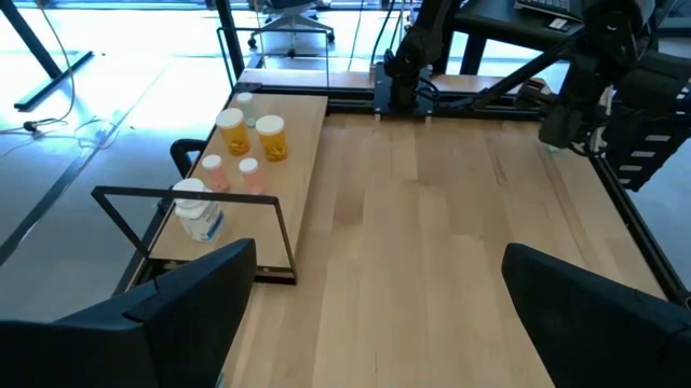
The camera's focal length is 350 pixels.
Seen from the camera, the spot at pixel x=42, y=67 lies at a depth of 2.35 m.
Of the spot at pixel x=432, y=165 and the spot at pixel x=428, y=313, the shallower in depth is the spot at pixel x=428, y=313.
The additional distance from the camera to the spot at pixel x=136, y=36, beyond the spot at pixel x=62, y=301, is 1.50 m.
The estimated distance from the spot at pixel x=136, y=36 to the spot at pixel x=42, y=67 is 0.73 m.
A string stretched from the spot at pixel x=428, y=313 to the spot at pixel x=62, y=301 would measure 1.51 m.
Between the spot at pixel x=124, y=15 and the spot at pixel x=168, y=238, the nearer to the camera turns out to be the spot at pixel x=168, y=238.
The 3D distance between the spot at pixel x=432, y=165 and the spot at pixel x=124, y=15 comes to 3.62 m.
